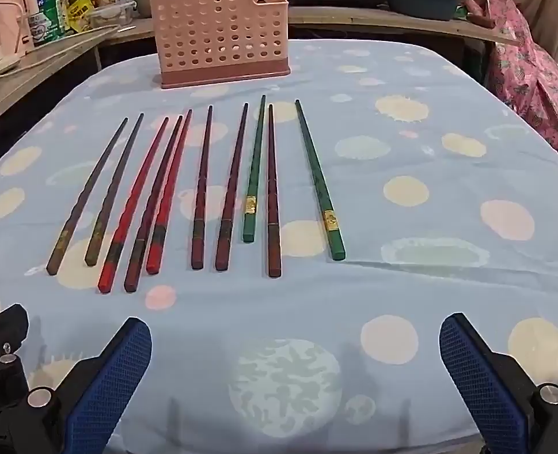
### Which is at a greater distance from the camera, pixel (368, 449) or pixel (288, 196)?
pixel (288, 196)

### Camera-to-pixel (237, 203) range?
10.1 inches

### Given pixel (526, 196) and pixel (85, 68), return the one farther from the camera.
pixel (85, 68)

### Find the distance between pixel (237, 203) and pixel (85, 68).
27.1 inches

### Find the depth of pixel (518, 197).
9.5 inches

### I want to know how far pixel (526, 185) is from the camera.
10.0 inches

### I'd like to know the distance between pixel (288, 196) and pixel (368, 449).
6.9 inches

